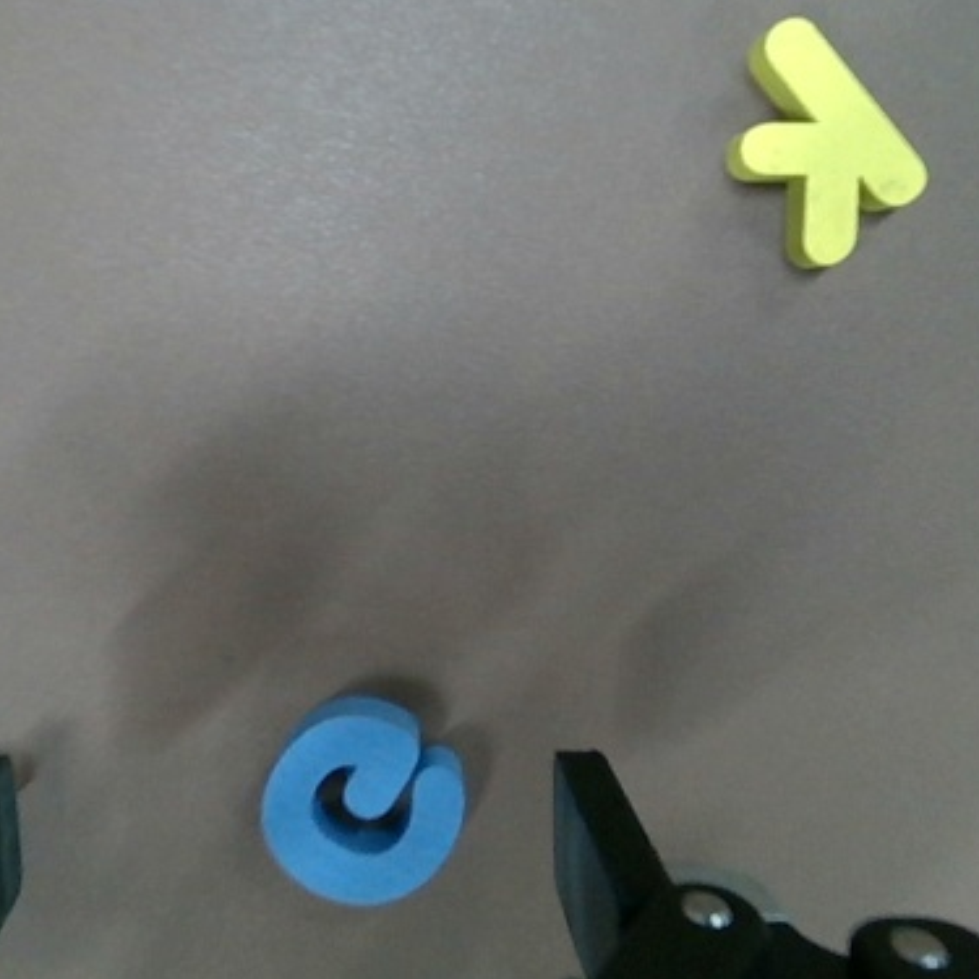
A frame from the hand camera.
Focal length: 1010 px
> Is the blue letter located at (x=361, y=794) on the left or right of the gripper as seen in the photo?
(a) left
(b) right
(b)
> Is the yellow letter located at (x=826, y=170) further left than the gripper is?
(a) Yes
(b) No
(b)
